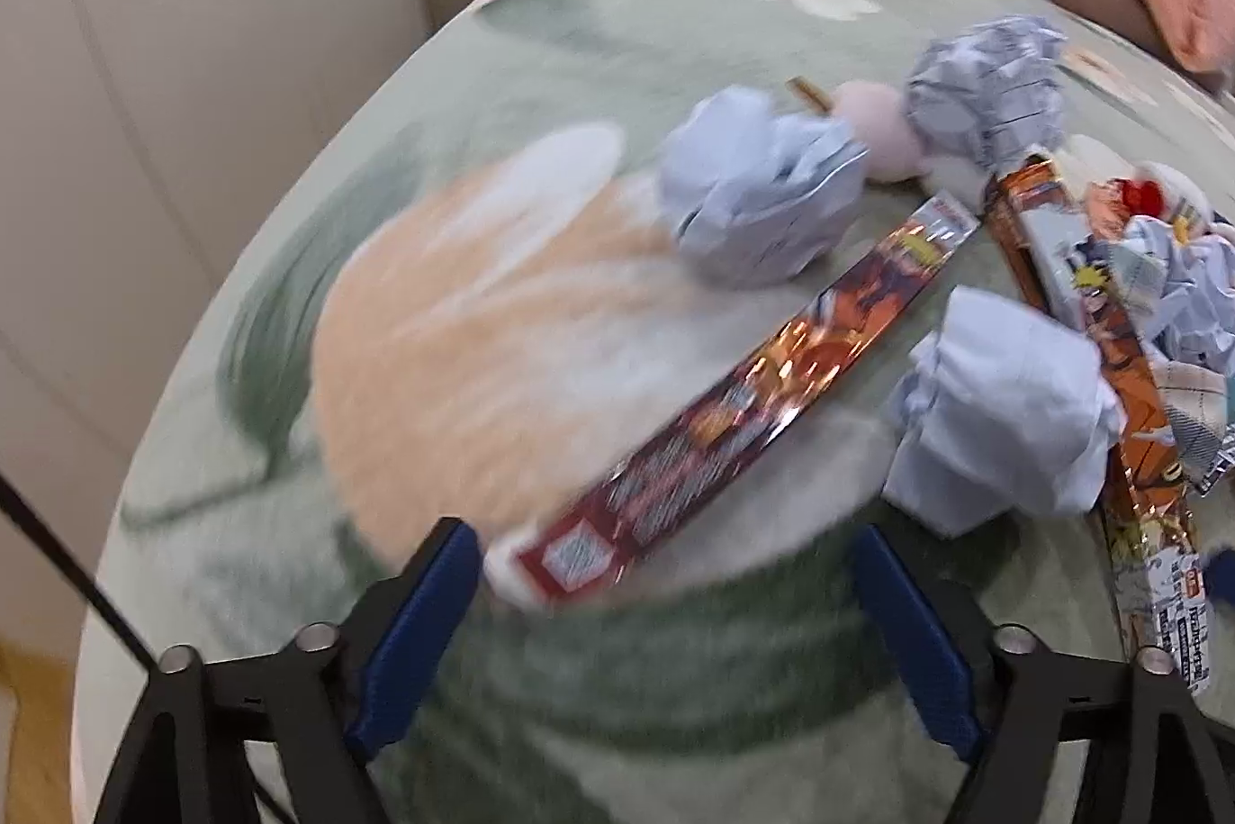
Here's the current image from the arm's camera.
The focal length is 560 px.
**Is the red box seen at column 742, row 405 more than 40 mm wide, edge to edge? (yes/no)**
no

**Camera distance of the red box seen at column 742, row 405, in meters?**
0.118 m

